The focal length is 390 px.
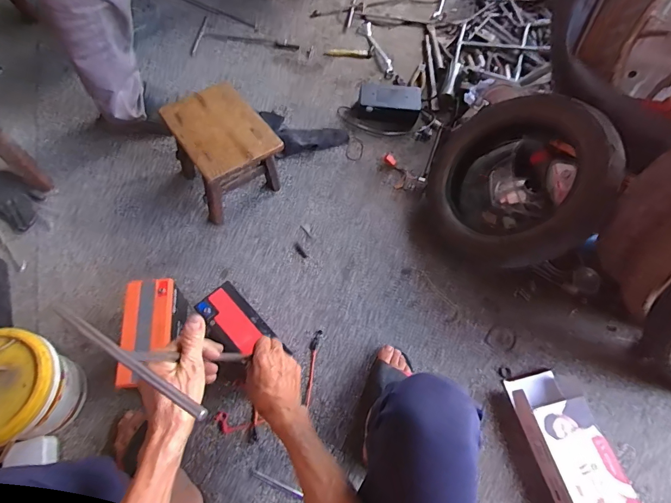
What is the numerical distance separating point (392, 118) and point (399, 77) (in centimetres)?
20.2

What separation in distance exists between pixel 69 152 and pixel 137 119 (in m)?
0.23

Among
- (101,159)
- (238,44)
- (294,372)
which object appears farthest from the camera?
(238,44)

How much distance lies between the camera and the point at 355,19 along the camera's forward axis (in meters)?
1.28

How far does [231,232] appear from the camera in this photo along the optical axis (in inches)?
35.55

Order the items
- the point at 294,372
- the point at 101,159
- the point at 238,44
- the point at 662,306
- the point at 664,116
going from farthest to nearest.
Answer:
the point at 238,44
the point at 101,159
the point at 664,116
the point at 662,306
the point at 294,372

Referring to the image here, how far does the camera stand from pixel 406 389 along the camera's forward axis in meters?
0.38

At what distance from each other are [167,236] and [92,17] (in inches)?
17.62

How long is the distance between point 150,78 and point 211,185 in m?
0.57

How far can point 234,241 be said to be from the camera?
35.31 inches

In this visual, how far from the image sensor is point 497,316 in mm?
890

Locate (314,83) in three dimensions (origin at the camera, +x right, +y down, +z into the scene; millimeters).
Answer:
(-64, -498, 1141)

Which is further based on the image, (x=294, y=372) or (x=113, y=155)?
(x=113, y=155)

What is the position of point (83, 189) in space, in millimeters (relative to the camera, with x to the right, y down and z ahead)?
(-629, -154, 927)

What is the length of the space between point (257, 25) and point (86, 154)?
0.66 metres

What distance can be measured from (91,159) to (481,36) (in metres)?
1.23

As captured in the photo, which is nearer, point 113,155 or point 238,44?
point 113,155

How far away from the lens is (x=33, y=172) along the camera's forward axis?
2.858 feet

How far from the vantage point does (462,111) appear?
109.9cm

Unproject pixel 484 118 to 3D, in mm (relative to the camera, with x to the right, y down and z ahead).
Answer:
(331, -298, 880)

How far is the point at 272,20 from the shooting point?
4.045 ft

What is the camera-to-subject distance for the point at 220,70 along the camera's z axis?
1136 mm

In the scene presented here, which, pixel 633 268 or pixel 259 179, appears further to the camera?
pixel 259 179
